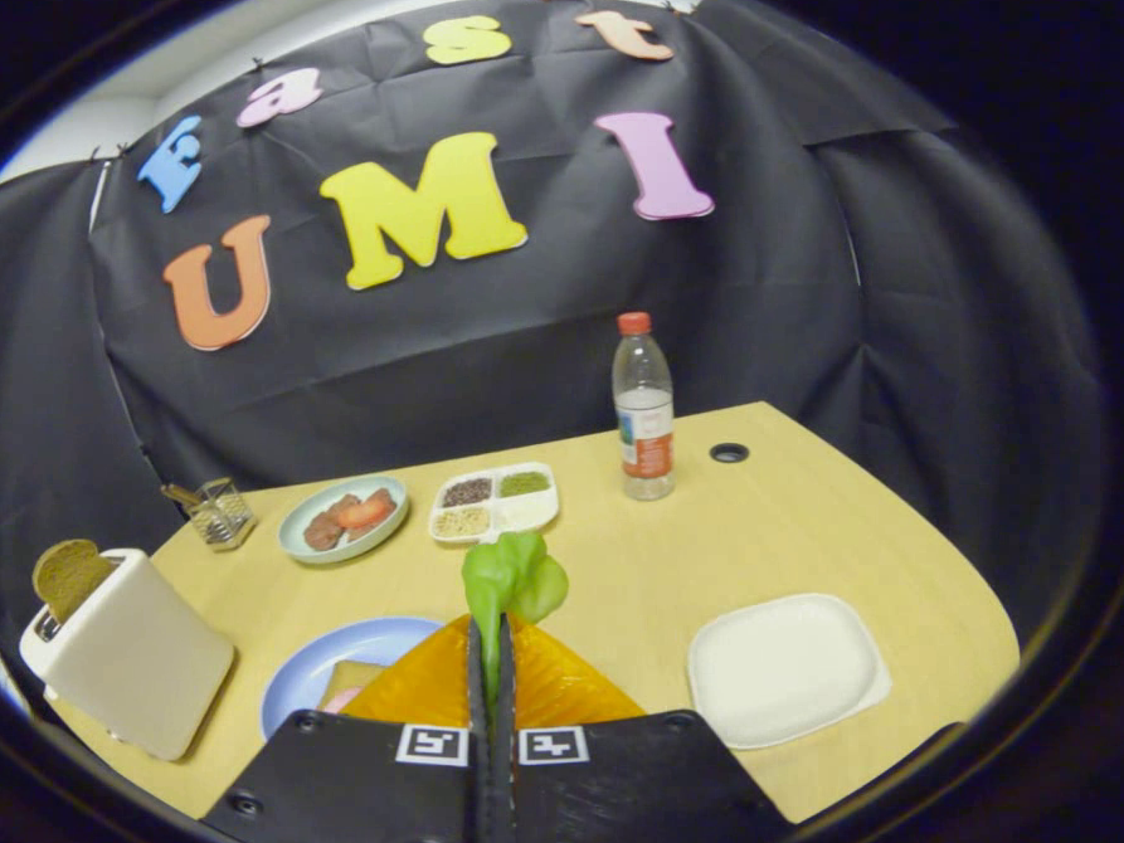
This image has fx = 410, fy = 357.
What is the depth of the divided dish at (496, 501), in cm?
52.3
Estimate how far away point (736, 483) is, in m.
0.432
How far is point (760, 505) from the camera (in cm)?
38.0
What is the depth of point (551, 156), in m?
0.583
